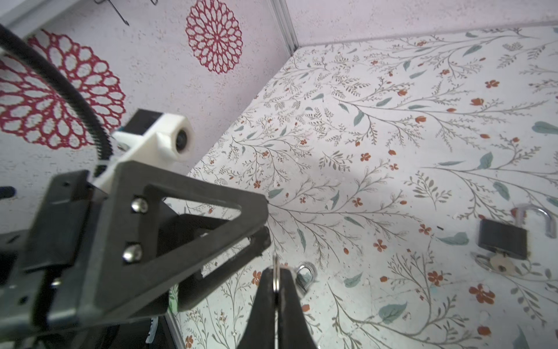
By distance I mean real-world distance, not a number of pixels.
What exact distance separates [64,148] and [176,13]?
0.381 metres

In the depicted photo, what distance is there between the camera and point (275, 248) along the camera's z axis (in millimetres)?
307

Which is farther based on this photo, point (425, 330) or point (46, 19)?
point (46, 19)

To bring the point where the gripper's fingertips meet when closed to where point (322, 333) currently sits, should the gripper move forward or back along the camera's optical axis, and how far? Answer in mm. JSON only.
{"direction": "forward", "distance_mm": 131}

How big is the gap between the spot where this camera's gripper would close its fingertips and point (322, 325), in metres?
0.189

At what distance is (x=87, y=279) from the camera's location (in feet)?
0.243

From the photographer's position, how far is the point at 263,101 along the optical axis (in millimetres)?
570

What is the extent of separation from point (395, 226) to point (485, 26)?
440 mm

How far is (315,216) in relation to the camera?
30.7cm

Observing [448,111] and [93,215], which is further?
[448,111]

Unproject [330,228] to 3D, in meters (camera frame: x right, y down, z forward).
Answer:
(0.078, 0.080, 0.287)

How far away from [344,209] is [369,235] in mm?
47

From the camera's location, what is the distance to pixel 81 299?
7.1 cm

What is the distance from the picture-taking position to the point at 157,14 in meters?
0.450

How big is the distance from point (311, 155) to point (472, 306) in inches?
10.69

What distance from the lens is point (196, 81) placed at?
552mm

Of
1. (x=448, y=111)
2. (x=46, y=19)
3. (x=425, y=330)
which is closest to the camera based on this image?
(x=425, y=330)

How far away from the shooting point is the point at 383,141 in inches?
12.89

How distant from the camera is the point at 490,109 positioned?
11.07 inches

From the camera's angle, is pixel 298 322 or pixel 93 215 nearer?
pixel 298 322

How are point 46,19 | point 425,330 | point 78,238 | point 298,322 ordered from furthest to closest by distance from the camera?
point 46,19 > point 425,330 > point 78,238 > point 298,322

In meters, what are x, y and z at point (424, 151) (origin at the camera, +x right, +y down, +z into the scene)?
(0.218, -0.025, 0.289)

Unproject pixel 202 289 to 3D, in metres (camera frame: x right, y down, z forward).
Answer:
(-0.052, 0.079, 0.137)

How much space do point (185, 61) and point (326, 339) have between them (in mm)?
618

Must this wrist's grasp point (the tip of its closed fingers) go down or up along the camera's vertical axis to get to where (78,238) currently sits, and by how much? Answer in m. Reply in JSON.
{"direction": "up", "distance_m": 0.023}

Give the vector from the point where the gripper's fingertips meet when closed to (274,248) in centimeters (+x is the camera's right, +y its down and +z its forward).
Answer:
(-0.3, 6.5, 21.3)

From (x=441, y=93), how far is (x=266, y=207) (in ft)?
1.269
